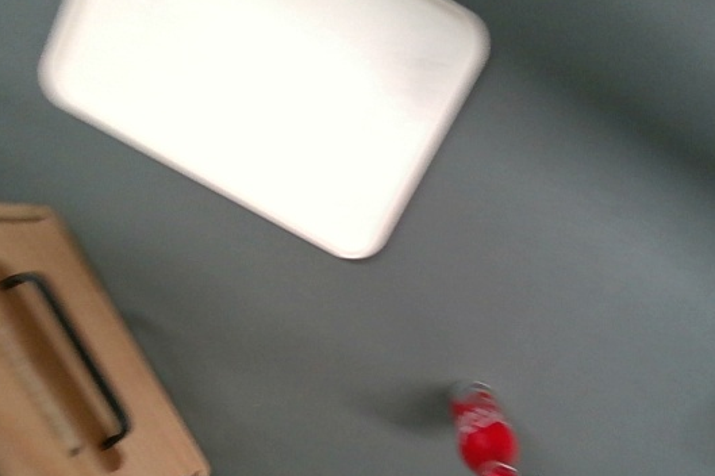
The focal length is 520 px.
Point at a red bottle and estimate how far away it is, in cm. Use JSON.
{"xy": [485, 437], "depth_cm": 45.8}
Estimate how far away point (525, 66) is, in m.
0.518
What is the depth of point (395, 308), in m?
0.568
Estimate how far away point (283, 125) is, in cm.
53.4
